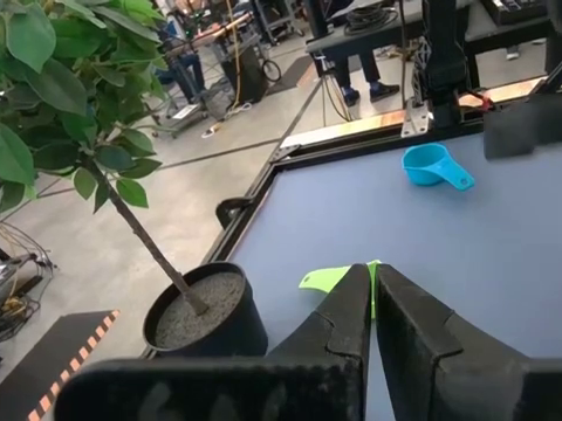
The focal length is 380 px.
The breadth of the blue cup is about 0.06 m.
